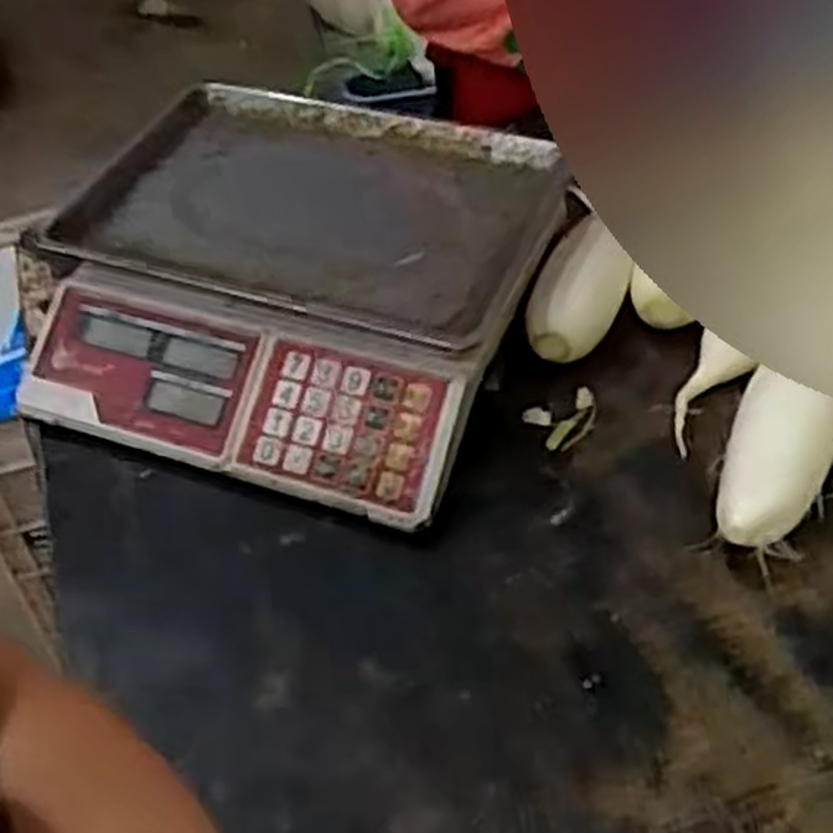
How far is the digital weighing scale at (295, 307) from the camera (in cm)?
79.7
